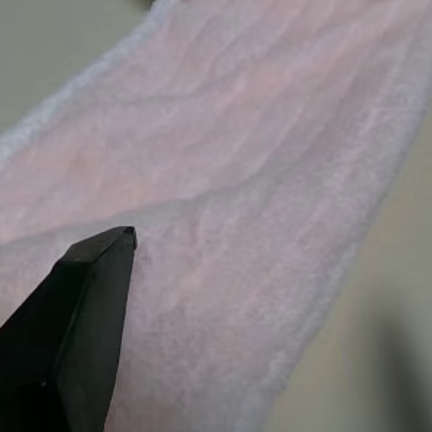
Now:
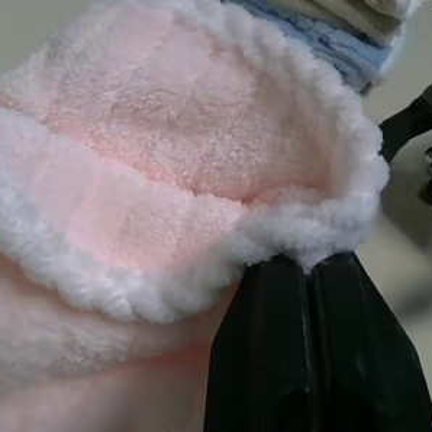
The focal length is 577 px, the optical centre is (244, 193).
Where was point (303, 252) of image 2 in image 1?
moved
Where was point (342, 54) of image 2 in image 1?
out of view
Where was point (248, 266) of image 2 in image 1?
on the gripper
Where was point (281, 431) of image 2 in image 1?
on the gripper
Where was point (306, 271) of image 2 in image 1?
on the gripper
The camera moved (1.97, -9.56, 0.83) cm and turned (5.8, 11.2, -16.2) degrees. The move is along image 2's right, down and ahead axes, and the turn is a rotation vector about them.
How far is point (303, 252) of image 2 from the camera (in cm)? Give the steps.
Same point in image 1: it moved, so can't triangulate
Estimated depth ≈ 10.2 cm
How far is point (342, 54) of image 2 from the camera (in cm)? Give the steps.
Same point in image 1: out of view, so can't triangulate
Estimated depth ≈ 42.9 cm
